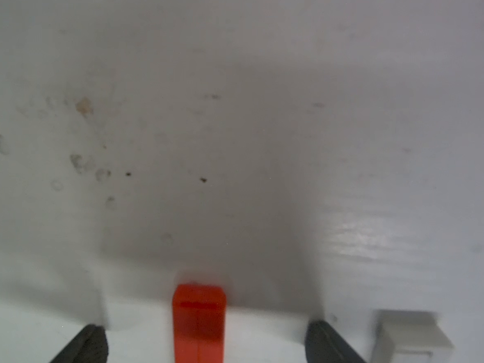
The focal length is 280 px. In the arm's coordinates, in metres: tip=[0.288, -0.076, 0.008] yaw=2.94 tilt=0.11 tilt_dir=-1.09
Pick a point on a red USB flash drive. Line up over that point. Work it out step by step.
Red USB flash drive: at (198, 355)
Going straight down, the gripper lands at: (210, 336)
Error right in the picture: about -0.004 m
Error up in the picture: about -0.003 m
Picture right, in the arm's axes = (cos(yaw), sin(yaw)) = (cos(2.94), sin(2.94)) = (-0.980, 0.200)
Picture up, in the arm's axes = (-sin(yaw), cos(yaw)) = (-0.200, -0.980)
Move = error right * picture right + error up * picture up = -0.004 * (-0.980, 0.200) + (-0.003) * (-0.200, -0.980) = (0.005, 0.002) m
Goal = tip + move = (0.288, -0.076) + (0.005, 0.002) = (0.293, -0.074) m
Distance to move = sqrt(0.005^2 + 0.002^2) = 0.005 m
Lined up before the move (within 0.02 m)? 0.005 < 0.02, so yes
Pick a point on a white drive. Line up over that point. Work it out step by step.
White drive: at (411, 342)
Going straight down, the gripper lands at: (210, 336)
Error right in the picture: about 0.063 m
Error up in the picture: about 0.008 m, ignoring height (the point only appears below the landing spot because of the viewpoint)
Picture right, in the arm's axes = (cos(yaw), sin(yaw)) = (cos(2.94), sin(2.94)) = (-0.980, 0.200)
Picture up, in the arm's axes = (-sin(yaw), cos(yaw)) = (-0.200, -0.980)
Move = error right * picture right + error up * picture up = 0.063 * (-0.980, 0.200) + 0.008 * (-0.200, -0.980) = (-0.063, 0.005) m
Goal = tip + move = (0.288, -0.076) + (-0.063, 0.005) = (0.225, -0.071) m
Distance to move = sqrt((-0.063)^2 + 0.005^2) = 0.063 m
Lined up before the move (within 0.02 m)? 0.063 >= 0.02, so no
